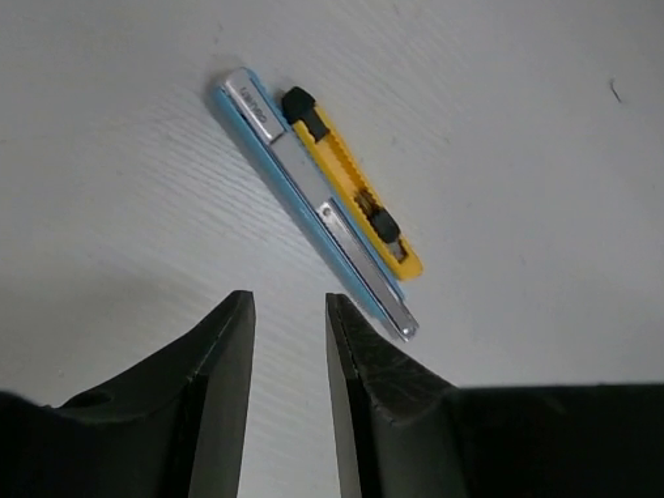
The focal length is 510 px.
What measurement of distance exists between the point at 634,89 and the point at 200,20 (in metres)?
0.263

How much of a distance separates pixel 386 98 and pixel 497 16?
8.0 cm

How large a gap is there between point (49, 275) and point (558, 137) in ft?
0.844

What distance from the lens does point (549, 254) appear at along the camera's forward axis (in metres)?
0.289

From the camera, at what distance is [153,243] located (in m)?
0.184

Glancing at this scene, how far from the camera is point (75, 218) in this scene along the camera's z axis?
17.0cm

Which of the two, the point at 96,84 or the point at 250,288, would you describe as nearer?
the point at 96,84

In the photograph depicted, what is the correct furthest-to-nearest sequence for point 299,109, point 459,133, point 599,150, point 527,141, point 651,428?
1. point 599,150
2. point 527,141
3. point 459,133
4. point 299,109
5. point 651,428

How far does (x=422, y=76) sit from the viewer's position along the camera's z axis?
0.771 ft

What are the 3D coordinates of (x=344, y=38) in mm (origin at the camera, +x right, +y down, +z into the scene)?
(5, -88, 213)

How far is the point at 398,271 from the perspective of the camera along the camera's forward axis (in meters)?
0.234

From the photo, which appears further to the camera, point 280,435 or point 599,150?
point 599,150

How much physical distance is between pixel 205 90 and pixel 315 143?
4.6cm

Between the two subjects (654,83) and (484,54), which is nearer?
(484,54)

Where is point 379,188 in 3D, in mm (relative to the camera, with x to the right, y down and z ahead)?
(21, -27, 229)

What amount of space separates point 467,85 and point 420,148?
0.136 ft

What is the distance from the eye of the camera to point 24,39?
0.517 feet

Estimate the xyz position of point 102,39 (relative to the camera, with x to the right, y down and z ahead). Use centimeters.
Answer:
(-7.8, -7.1, 16.9)

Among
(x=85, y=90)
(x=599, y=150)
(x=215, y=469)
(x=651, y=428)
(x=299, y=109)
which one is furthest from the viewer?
(x=599, y=150)

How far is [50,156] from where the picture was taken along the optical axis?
16.5 centimetres

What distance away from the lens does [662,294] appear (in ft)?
1.139

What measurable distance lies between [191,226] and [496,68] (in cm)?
17.0

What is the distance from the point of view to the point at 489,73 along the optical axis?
25.4 centimetres
